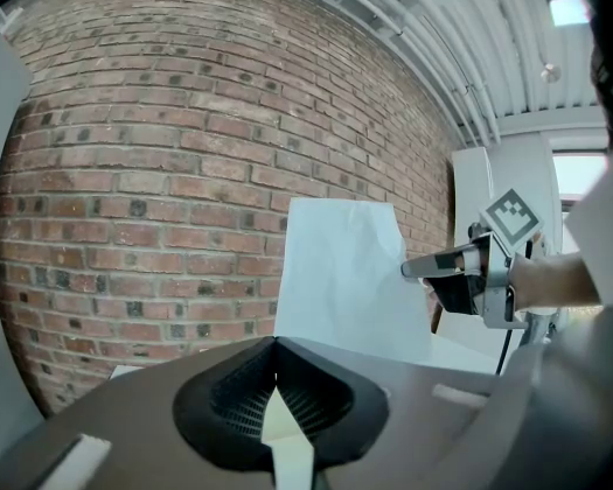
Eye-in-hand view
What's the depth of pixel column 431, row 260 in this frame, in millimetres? 211 mm
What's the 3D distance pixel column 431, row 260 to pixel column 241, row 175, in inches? 16.6 in
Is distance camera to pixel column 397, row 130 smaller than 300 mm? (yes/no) No
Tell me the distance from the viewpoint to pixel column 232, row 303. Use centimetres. 40.9 cm
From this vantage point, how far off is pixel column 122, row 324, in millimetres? 255 mm
